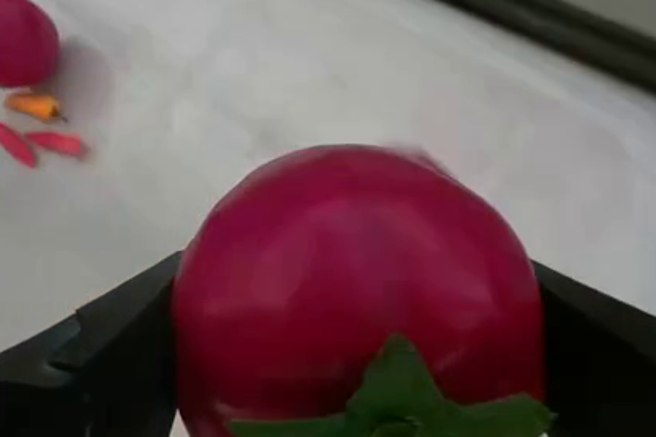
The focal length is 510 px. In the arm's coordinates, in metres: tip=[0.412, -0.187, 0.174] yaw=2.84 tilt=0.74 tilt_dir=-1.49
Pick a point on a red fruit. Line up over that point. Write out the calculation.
Red fruit: at (350, 251)
Spot straight below the gripper: (359, 270)
Error right in the image ≈ 0.007 m
Error up in the image ≈ -0.002 m
Image right, in the arm's axes = (cos(yaw), sin(yaw)) = (cos(2.84), sin(2.84)) = (-0.955, 0.297)
Image up, in the arm's axes = (-sin(yaw), cos(yaw)) = (-0.297, -0.955)
Move = error right · image right + error up · image up = 0.007 · (-0.955, 0.297) + (-0.002) · (-0.297, -0.955) = (-0.006, 0.004) m
Goal = tip + move = (0.412, -0.187) + (-0.006, 0.004) = (0.406, -0.183) m
Distance to move = √((-0.006)² + 0.004²) = 0.007 m
Lined up before moving (within 0.02 m)? 0.007 < 0.02, so yes
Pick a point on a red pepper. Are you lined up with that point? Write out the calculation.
Red pepper: at (8, 136)
Spot straight below the gripper: (359, 270)
Error right in the image ≈ -0.294 m
Error up in the image ≈ 0.132 m
Image right, in the arm's axes = (cos(yaw), sin(yaw)) = (cos(2.84), sin(2.84)) = (-0.955, 0.297)
Image up, in the arm's axes = (-sin(yaw), cos(yaw)) = (-0.297, -0.955)
Move = error right · image right + error up · image up = -0.294 · (-0.955, 0.297) + 0.132 · (-0.297, -0.955) = (0.242, -0.213) m
Goal = tip + move = (0.412, -0.187) + (0.242, -0.213) = (0.654, -0.400) m
Distance to move = √(0.242² + (-0.213)²) = 0.322 m
Lined up (within 0.02 m)? 0.322 ≥ 0.02, so no
